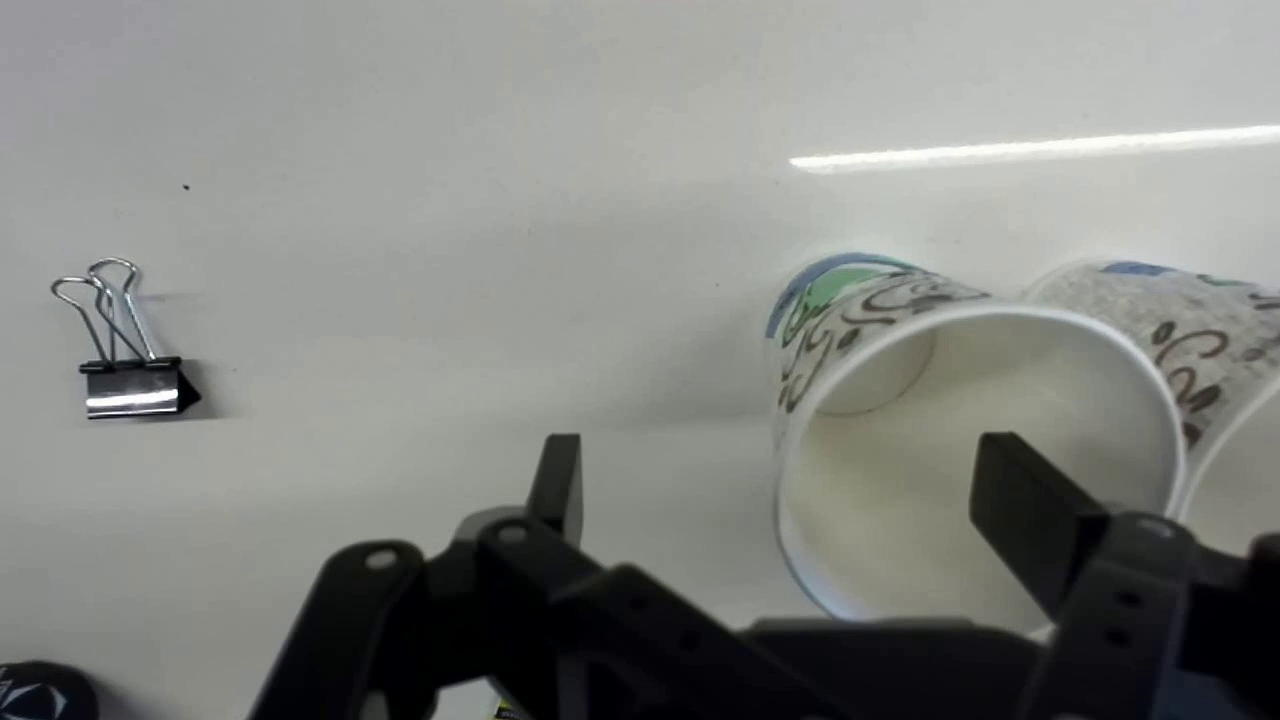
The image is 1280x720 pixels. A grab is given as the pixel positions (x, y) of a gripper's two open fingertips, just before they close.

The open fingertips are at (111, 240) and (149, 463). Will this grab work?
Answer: Yes

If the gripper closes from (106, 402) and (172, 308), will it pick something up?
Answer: No

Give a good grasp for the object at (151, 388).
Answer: [[36, 361], [250, 384]]

